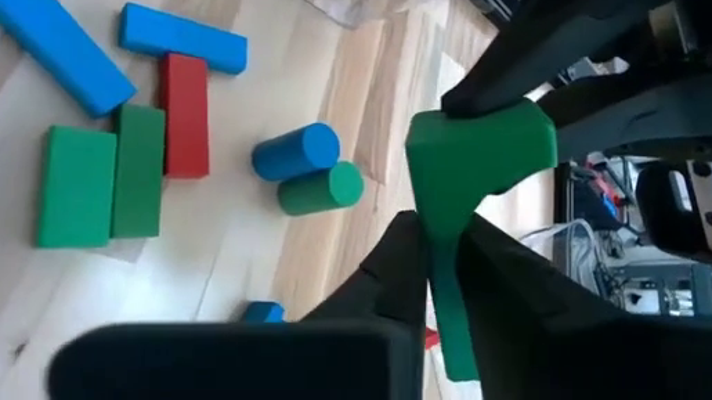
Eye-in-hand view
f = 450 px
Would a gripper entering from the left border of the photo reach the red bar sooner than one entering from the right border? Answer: yes
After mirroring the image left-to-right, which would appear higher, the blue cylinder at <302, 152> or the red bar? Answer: the red bar
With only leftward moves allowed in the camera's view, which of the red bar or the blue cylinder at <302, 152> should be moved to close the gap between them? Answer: the blue cylinder
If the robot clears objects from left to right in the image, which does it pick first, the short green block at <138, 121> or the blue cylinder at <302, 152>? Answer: the short green block
